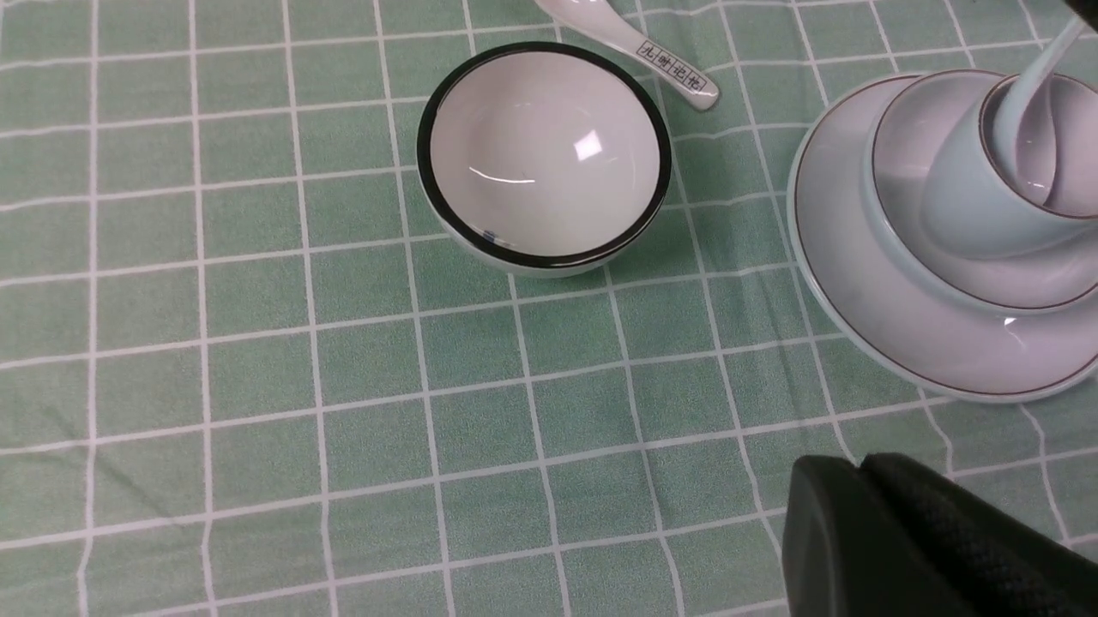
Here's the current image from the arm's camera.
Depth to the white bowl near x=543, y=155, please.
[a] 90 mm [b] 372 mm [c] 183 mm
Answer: b
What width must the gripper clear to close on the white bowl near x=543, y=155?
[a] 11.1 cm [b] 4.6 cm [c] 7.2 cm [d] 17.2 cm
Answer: a
